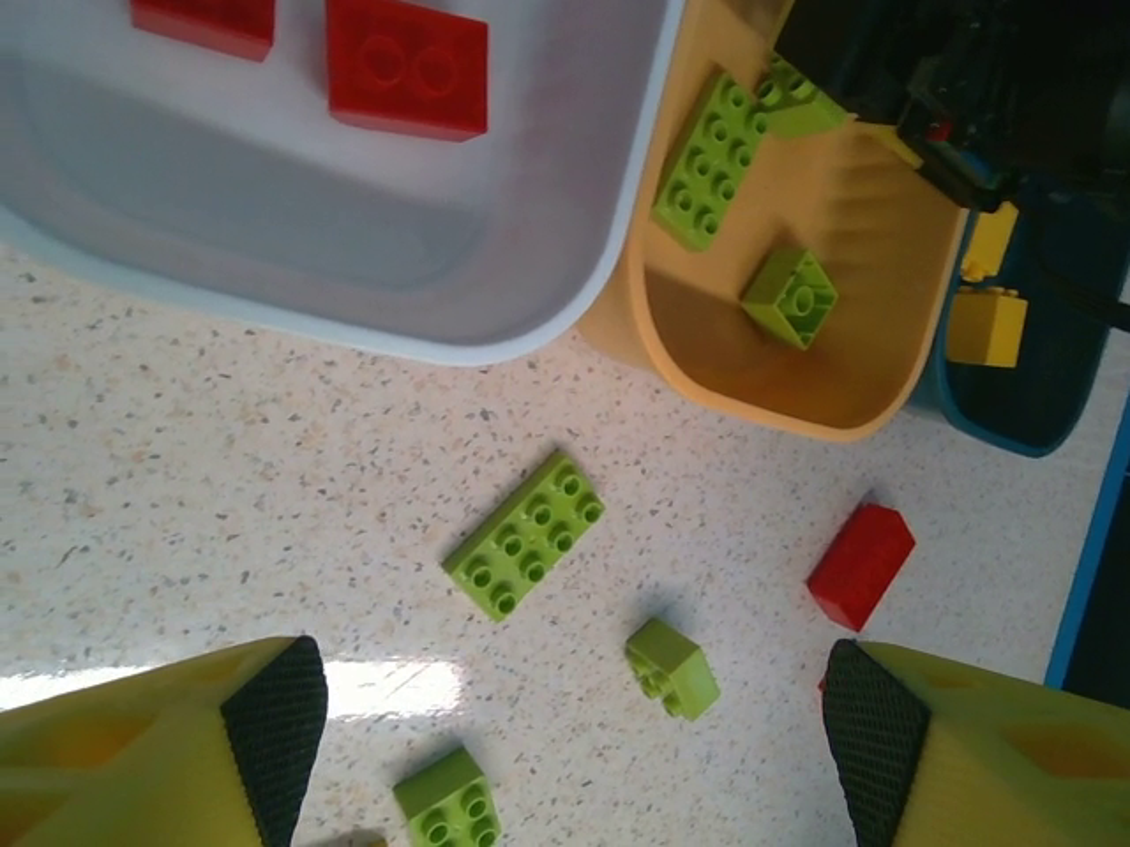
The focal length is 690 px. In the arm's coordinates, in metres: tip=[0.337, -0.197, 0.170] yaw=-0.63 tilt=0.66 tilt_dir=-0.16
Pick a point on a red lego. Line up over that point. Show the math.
Red lego: at (406, 62)
Where the gripper would land: (300, 452)
Error right in the picture ≈ 0.031 m
Error up in the picture ≈ 0.115 m
Picture right, in the arm's axes = (cos(yaw), sin(yaw)) = (cos(-0.63), sin(-0.63)) = (0.808, -0.589)
Picture up, in the arm's axes = (-sin(yaw), cos(yaw)) = (0.589, 0.808)
Move = error right * picture right + error up * picture up = 0.031 * (0.808, -0.589) + 0.115 * (0.589, 0.808) = (0.093, 0.075) m
New position = tip + move = (0.337, -0.197) + (0.093, 0.075) = (0.430, -0.122) m
Length of the move = sqrt(0.093^2 + 0.075^2) = 0.119 m
Already lined up (within 0.02 m)? 0.119 >= 0.02, so no
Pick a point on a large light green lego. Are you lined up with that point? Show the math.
Large light green lego: at (542, 519)
Where the gripper would land: (300, 452)
Error right in the picture ≈ 0.085 m
Error up in the picture ≈ -0.035 m
Picture right, in the arm's axes = (cos(yaw), sin(yaw)) = (cos(-0.63), sin(-0.63)) = (0.808, -0.589)
Picture up, in the arm's axes = (-sin(yaw), cos(yaw)) = (0.589, 0.808)
Move = error right * picture right + error up * picture up = 0.085 * (0.808, -0.589) + (-0.035) * (0.589, 0.808) = (0.048, -0.078) m
New position = tip + move = (0.337, -0.197) + (0.048, -0.078) = (0.385, -0.275) m
Length of the move = sqrt(0.048^2 + (-0.078)^2) = 0.092 m
Lined up (within 0.02 m)? 0.092 >= 0.02, so no
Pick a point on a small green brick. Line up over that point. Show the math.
Small green brick: at (445, 802)
Where the gripper would land: (300, 452)
Error right in the picture ≈ 0.038 m
Error up in the picture ≈ -0.135 m
Picture right, in the arm's axes = (cos(yaw), sin(yaw)) = (cos(-0.63), sin(-0.63)) = (0.808, -0.589)
Picture up, in the arm's axes = (-sin(yaw), cos(yaw)) = (0.589, 0.808)
Move = error right * picture right + error up * picture up = 0.038 * (0.808, -0.589) + (-0.135) * (0.589, 0.808) = (-0.049, -0.131) m
New position = tip + move = (0.337, -0.197) + (-0.049, -0.131) = (0.288, -0.328) m
Length of the move = sqrt((-0.049)^2 + (-0.131)^2) = 0.140 m
Already lined up (within 0.02 m)? 0.140 >= 0.02, so no
